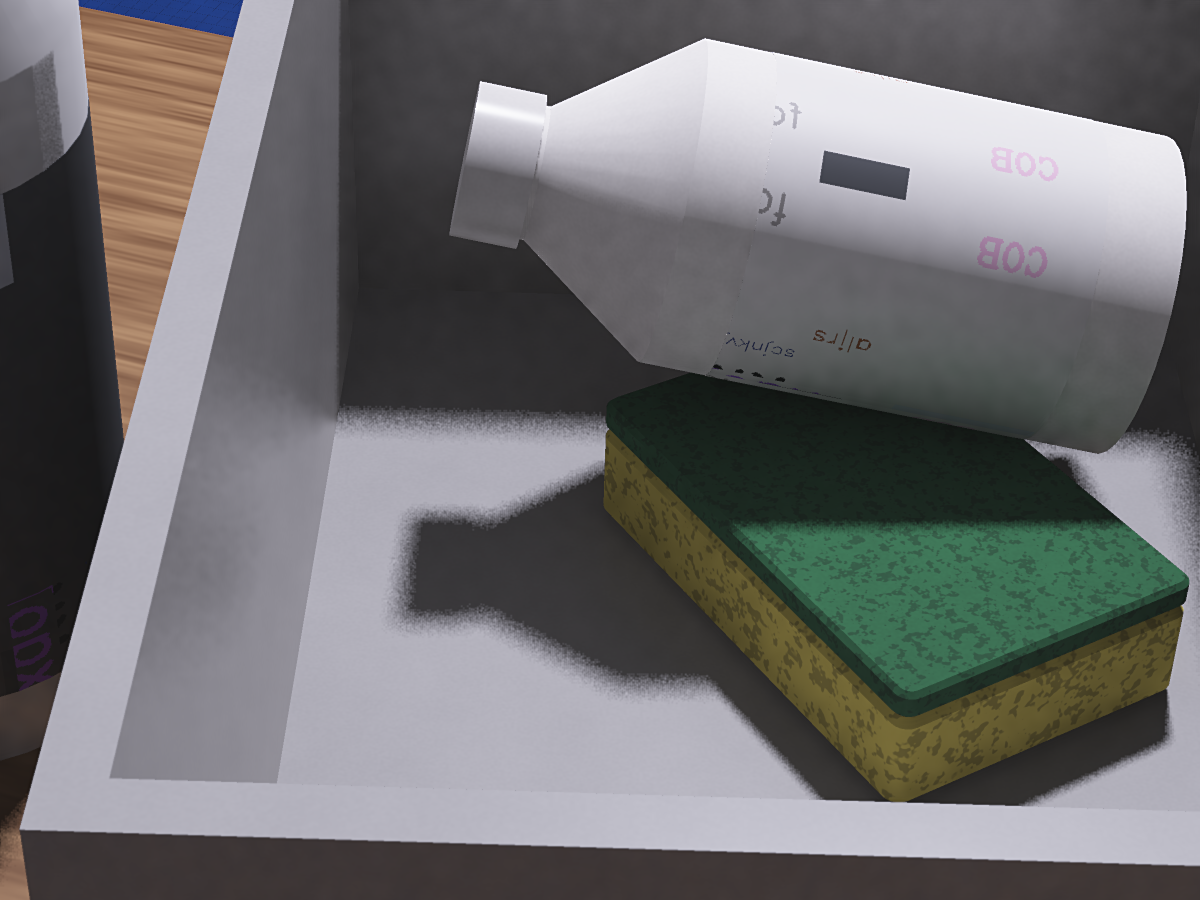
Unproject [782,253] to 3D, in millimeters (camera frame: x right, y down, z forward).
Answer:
(33, -36, 490)

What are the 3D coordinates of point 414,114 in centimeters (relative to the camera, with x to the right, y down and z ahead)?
(-4.0, -7.3, 58.4)

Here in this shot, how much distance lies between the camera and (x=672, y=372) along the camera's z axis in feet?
1.93

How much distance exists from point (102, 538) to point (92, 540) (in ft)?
0.43

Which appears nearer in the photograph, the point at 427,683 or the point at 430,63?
the point at 427,683

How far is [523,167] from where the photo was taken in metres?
0.50

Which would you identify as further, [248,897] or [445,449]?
[445,449]

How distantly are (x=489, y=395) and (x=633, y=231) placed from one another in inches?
3.72

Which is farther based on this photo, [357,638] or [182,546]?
[357,638]

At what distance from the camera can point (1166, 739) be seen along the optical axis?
496 millimetres

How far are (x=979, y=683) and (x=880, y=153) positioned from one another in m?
0.10

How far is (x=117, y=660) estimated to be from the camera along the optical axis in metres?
0.33

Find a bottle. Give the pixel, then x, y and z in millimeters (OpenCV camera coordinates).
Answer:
[847,236], at (45, -39, 490)

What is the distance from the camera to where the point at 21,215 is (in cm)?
43.1

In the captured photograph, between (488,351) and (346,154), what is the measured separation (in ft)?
0.18

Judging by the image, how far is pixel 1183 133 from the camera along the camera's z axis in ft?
1.91

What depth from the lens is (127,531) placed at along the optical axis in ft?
1.15

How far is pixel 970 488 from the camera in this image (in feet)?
1.68
